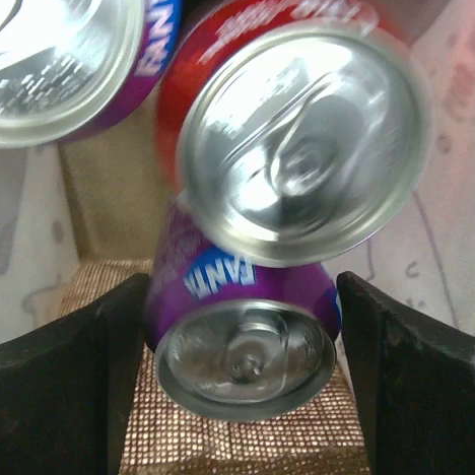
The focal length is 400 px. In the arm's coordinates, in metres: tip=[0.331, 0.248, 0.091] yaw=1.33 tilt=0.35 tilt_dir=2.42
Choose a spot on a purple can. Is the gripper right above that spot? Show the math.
Purple can: pixel (241, 333)
Spot straight below the gripper: (243, 279)
Error right in the image ≈ -0.007 m
Error up in the image ≈ 0.016 m, ignoring height (the point only appears below the landing spot because of the viewpoint)
Image right, in the arm's axes = (cos(yaw), sin(yaw)) = (cos(1.33), sin(1.33)) = (0.238, 0.971)
Image up, in the arm's axes = (-sin(yaw), cos(yaw)) = (-0.971, 0.238)
Move = error right · image right + error up · image up = -0.007 · (0.238, 0.971) + 0.016 · (-0.971, 0.238) = (-0.017, -0.003) m
Target = tip + move = (0.331, 0.248) + (-0.017, -0.003) = (0.314, 0.245) m
Length of the move = √((-0.017)² + (-0.003)²) = 0.017 m
Lined up (within 0.02 m)? 0.017 < 0.02, so yes
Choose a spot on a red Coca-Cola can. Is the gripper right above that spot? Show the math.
Red Coca-Cola can: pixel (294, 88)
Spot straight below the gripper: (243, 279)
Error right in the image ≈ 0.005 m
Error up in the image ≈ 0.077 m
Image right, in the arm's axes = (cos(yaw), sin(yaw)) = (cos(1.33), sin(1.33)) = (0.238, 0.971)
Image up, in the arm's axes = (-sin(yaw), cos(yaw)) = (-0.971, 0.238)
Move = error right · image right + error up · image up = 0.005 · (0.238, 0.971) + 0.077 · (-0.971, 0.238) = (-0.074, 0.023) m
Target = tip + move = (0.331, 0.248) + (-0.074, 0.023) = (0.257, 0.271) m
Length of the move = √((-0.074)² + 0.023²) = 0.077 m
Lined up (within 0.02 m)? 0.077 ≥ 0.02, so no
